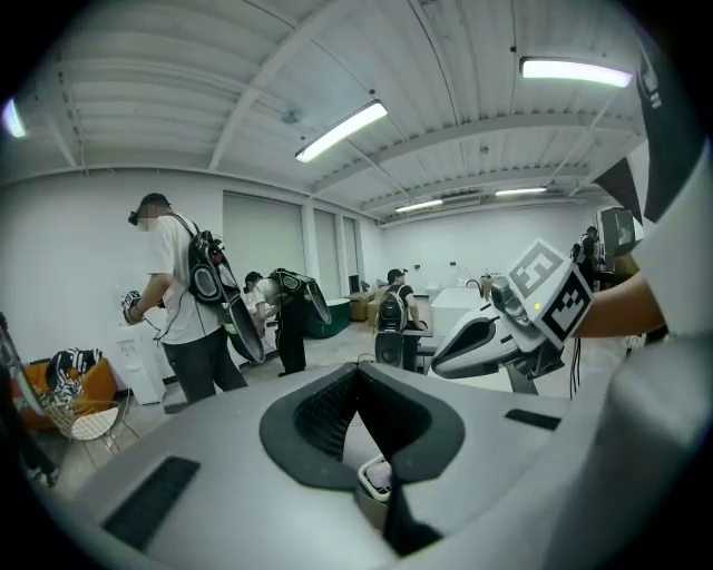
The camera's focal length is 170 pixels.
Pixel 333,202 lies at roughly 142.6 in from the camera.
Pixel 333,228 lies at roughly 160.2 in from the camera.
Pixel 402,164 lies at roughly 100.8 in from the camera.
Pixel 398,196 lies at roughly 149.5 in from the camera.
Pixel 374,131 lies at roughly 69.4 in from the camera.
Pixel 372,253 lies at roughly 197.7 in from the camera.
